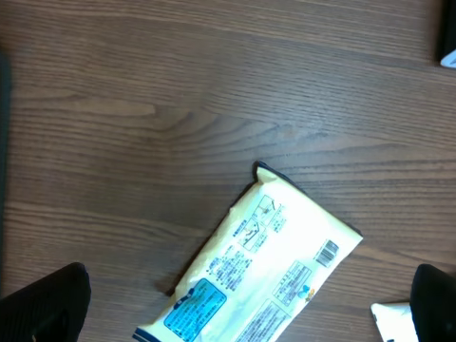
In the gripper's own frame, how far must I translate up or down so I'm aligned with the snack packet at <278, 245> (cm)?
14 cm down
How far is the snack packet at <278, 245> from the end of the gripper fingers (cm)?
23 cm
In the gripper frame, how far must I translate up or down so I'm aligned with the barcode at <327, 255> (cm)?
14 cm down
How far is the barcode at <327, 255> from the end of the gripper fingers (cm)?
23 cm
